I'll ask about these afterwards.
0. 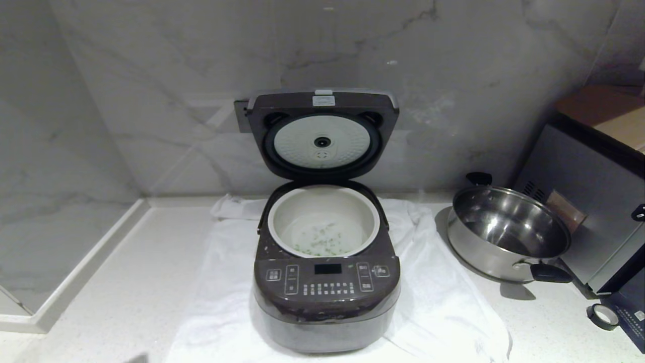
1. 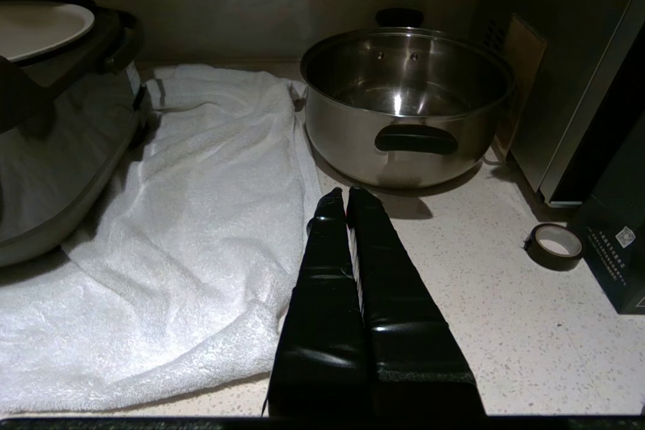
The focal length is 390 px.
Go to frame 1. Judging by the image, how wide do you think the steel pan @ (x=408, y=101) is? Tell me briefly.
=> Width-wise, the steel pan @ (x=408, y=101) comes in at 8.1in.
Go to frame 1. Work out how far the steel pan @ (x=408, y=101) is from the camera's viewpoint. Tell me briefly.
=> In camera coordinates, the steel pan @ (x=408, y=101) has a depth of 21.5in.
